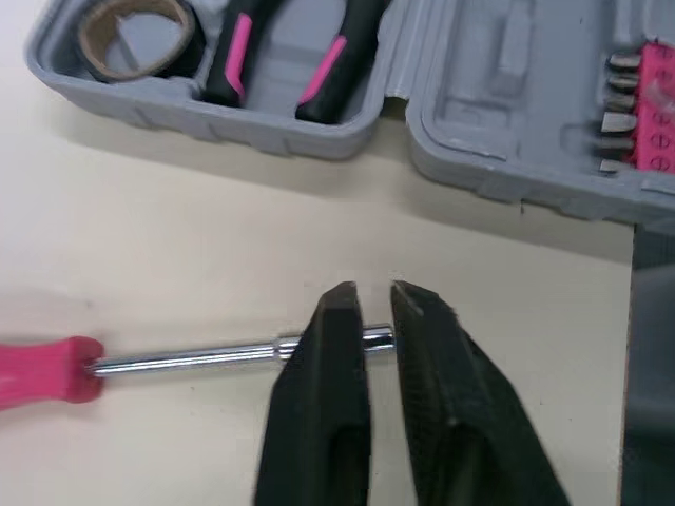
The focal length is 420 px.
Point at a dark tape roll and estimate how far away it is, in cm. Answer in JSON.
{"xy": [97, 28], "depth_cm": 14.5}
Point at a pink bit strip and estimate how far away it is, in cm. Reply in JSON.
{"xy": [335, 50], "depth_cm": 13.2}
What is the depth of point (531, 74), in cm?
14.2
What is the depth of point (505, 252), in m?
0.130
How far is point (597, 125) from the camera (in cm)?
13.4
